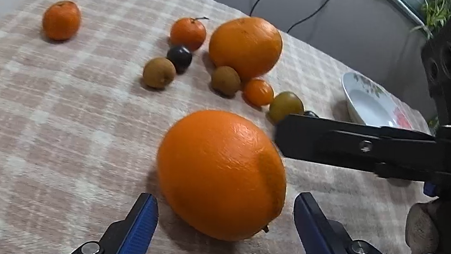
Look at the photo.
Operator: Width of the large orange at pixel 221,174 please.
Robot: Approx. 6.0 centimetres.
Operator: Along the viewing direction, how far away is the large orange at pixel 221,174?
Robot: Approx. 11.2 centimetres.
